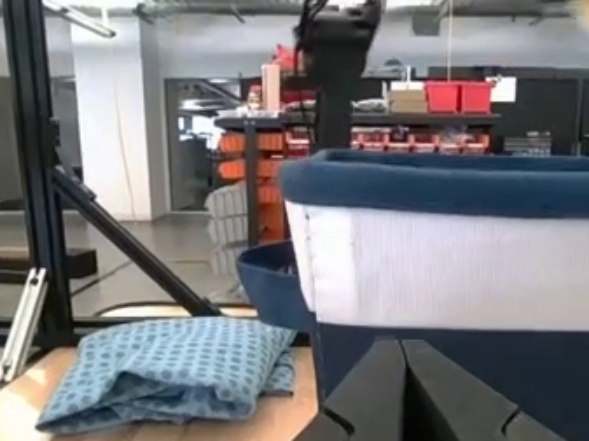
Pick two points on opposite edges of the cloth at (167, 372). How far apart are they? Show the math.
Physical size ≈ 24.3 cm
Endpoints: (63, 381), (293, 362)
Apparent size = √((293 - 63)² + (381 - 362)²) = 231 px
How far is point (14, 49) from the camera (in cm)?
66.7
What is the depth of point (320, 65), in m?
0.681
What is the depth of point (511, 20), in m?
4.510
